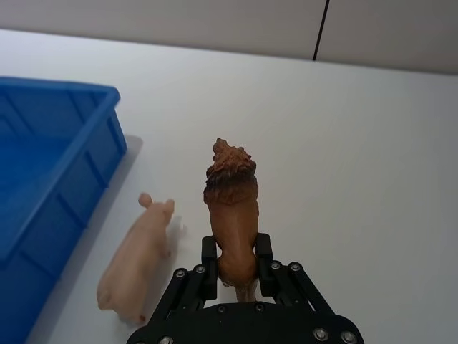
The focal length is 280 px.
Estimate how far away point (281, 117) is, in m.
0.36
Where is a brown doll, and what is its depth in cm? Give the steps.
Pixel: (230, 204)
Edge pixels: (231, 145), (231, 285)
Size in pixels = 285 - 145 = 140 px
Actual size ≈ 8.0 cm
Distance from the camera = focal length × actual size / size in pixels = 280 × 8.0 / 140 = 16.0 cm
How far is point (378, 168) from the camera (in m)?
0.30
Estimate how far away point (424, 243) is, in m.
0.24
